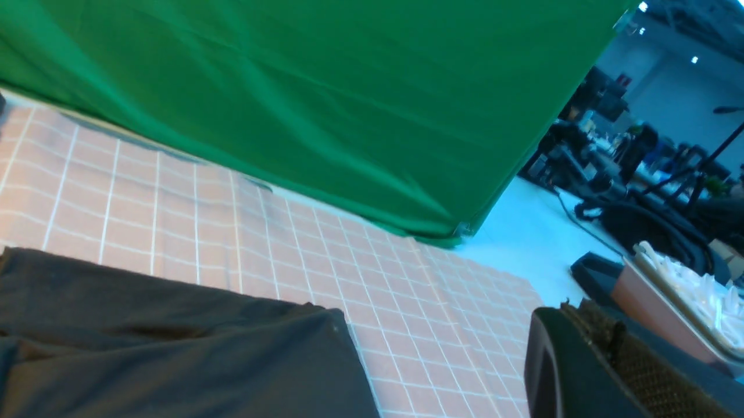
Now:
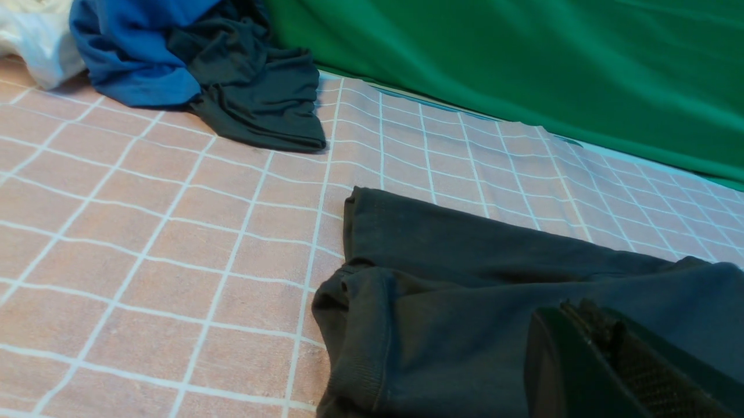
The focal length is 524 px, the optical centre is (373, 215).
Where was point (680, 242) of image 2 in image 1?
[321, 283]
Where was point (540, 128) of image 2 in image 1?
[235, 173]
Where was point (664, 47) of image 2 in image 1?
[338, 120]
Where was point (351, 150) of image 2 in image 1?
[20, 198]
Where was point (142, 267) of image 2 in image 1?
out of view
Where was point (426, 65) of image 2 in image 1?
[130, 104]
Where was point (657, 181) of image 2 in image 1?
[325, 225]
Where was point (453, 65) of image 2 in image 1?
[157, 107]
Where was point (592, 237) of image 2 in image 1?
[242, 284]
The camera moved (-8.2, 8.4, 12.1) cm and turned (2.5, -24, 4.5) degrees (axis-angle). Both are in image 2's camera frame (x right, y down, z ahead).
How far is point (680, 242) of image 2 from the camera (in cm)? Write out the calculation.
Same point in image 1: (321, 283)
Lens distortion: small
With the camera's turn undone = (321, 283) rotated by (-2.5, 24, -4.5) degrees = (554, 306)
Shift in x = 554 - 680 = -126 px
Pixels from centre = 554 - 373 = 181 px
Depth = (focal length * move right - pixels from centre * move ahead) / shift = (524 * (-8.2) - 181 * 12.1) / (-126) = (-4296.8 - 2190.1) / (-126) = -6486.9 / (-126) = 51.5 cm
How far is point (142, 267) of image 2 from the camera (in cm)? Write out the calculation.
Same point in image 1: out of view, so can't triangulate
Estimated depth ~ 29.7 cm
